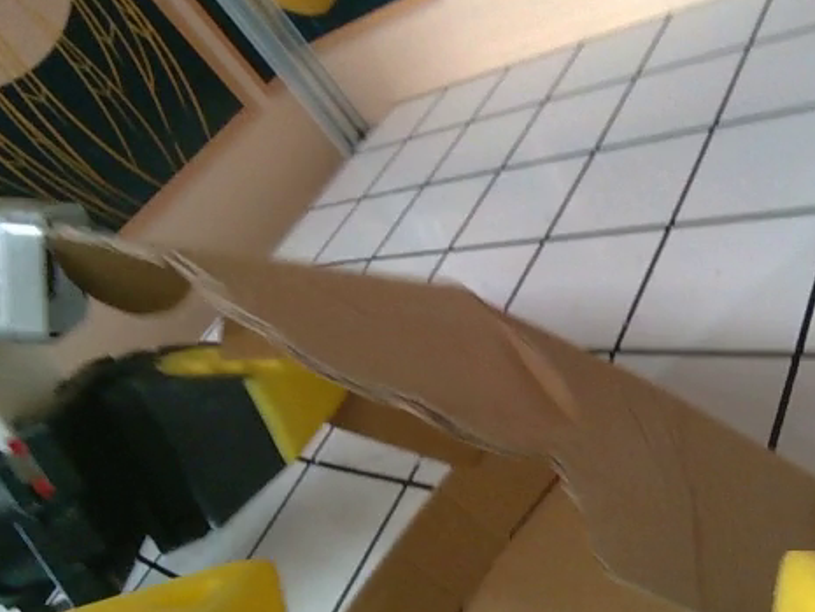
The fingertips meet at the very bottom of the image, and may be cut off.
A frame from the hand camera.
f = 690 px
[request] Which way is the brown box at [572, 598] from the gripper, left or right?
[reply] Right, that's it.
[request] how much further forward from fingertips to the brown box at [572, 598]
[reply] I'd say 147 mm.
